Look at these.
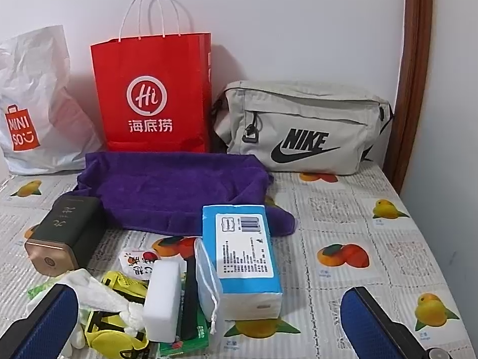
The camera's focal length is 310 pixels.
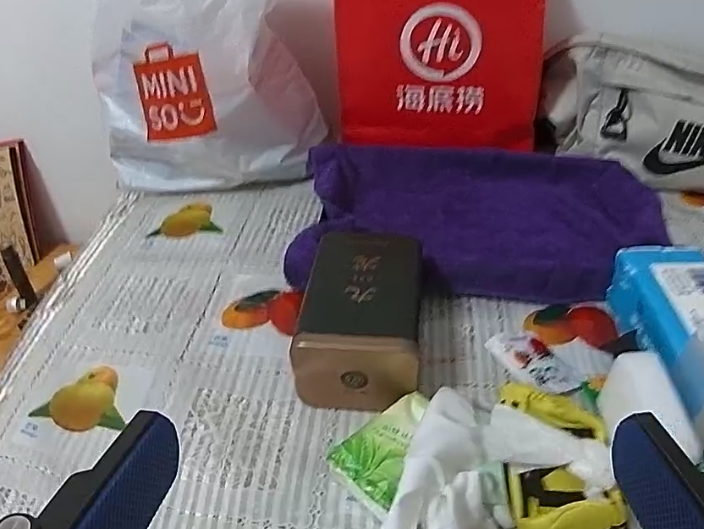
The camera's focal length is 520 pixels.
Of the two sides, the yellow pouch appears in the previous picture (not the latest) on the left.
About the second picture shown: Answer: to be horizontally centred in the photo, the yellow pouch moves left.
